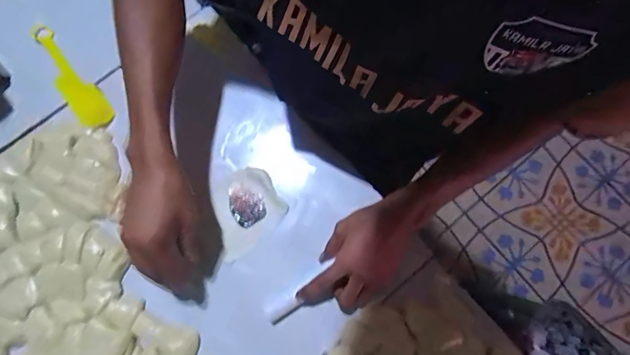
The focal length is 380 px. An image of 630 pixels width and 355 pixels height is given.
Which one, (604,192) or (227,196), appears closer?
(227,196)

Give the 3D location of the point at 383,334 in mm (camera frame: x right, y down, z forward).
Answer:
(86, 197, 472)

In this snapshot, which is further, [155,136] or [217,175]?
[217,175]

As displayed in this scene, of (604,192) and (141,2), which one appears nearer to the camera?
(141,2)

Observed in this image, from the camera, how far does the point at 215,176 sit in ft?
1.698

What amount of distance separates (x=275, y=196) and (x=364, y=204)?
0.122 metres

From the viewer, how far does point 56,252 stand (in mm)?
483

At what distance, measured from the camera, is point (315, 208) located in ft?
1.702

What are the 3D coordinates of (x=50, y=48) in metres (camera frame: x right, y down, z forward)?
(-0.398, -0.194, 0.568)

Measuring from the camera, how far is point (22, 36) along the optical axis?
0.567 m

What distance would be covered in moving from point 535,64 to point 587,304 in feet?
4.843

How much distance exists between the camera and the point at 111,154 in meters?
0.523

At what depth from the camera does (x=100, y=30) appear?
57.4cm

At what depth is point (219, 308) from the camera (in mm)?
484

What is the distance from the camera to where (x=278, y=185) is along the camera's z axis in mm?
523

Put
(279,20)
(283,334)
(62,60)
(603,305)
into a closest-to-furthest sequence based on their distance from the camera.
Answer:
(279,20) → (283,334) → (62,60) → (603,305)

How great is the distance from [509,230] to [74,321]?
1402mm

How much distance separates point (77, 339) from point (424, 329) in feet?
1.390

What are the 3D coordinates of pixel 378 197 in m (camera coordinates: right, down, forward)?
(0.085, 0.027, 0.507)

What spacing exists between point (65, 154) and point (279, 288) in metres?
0.347

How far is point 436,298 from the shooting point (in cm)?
48.0

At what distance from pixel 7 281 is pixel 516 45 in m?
0.612

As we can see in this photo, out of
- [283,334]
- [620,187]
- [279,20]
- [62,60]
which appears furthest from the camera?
[620,187]
